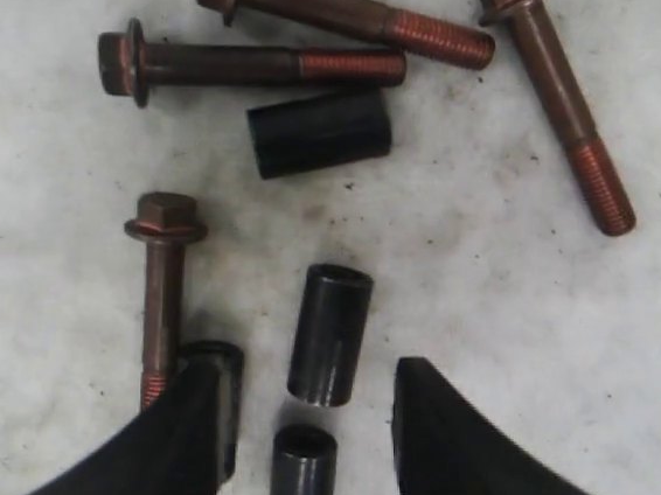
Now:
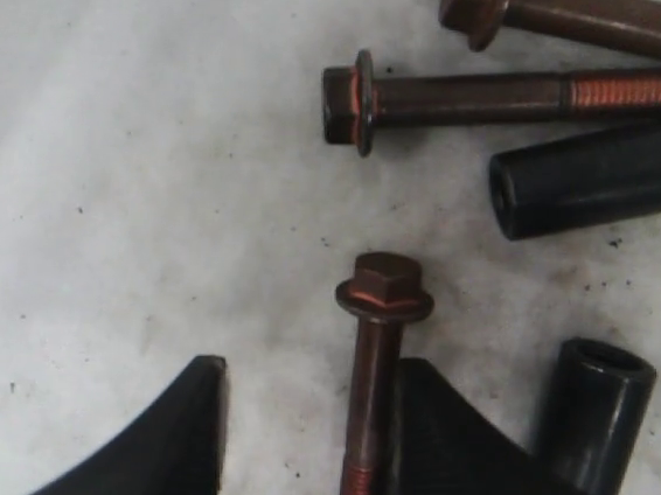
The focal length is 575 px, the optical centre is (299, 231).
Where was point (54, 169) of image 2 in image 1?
out of view
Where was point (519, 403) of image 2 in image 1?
[284, 319]
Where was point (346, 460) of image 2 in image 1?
[140, 373]
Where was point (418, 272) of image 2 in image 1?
[193, 205]
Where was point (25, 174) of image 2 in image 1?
out of view
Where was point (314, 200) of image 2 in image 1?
[108, 148]
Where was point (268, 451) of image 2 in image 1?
[74, 373]
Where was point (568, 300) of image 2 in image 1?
[318, 233]
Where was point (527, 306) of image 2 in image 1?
[287, 238]
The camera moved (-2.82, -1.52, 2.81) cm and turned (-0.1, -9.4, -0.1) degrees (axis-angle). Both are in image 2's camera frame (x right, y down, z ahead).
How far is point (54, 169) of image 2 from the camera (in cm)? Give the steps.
Same point in image 1: out of view, so can't triangulate
Depth by eye ≈ 13.6 cm
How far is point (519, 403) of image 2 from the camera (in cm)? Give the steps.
Same point in image 1: (284, 319)
Lens distortion: small
Corrected for the turn = (284, 319) rotated by (0.1, 9.4, 0.1) degrees = (379, 319)
Disparity in x = 379 − 519 = -140 px
Pixels from centre = 379 − 299 = 80 px
Depth = (focal length × move right − pixels from centre × move ahead) ÷ disparity = (575 × (-2.82) − 80 × 2.81) ÷ (-140) = (-1621.5 − 224.8) ÷ (-140) = -1846.3 ÷ (-140) = 13.2 cm
